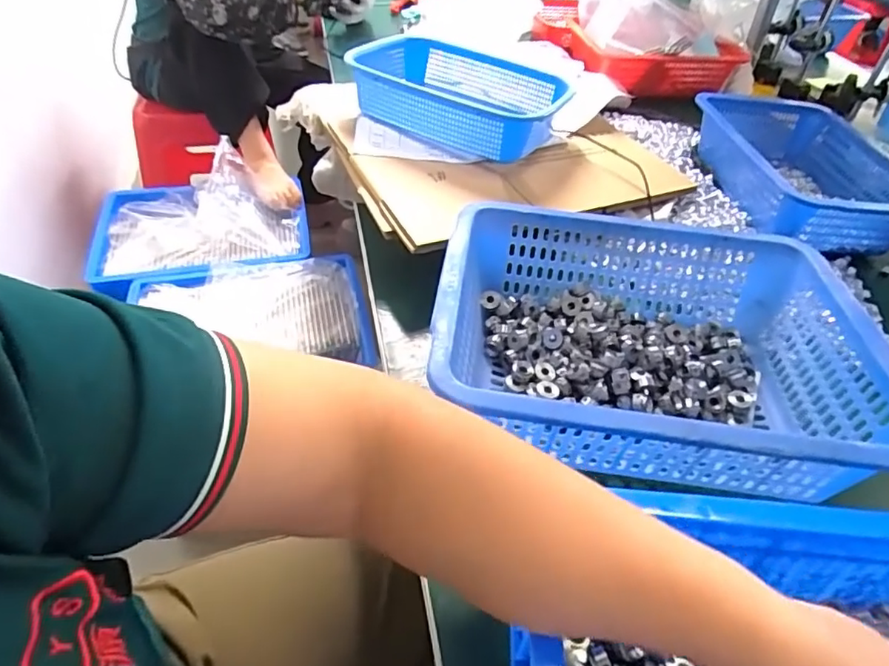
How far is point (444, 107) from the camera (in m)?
0.765
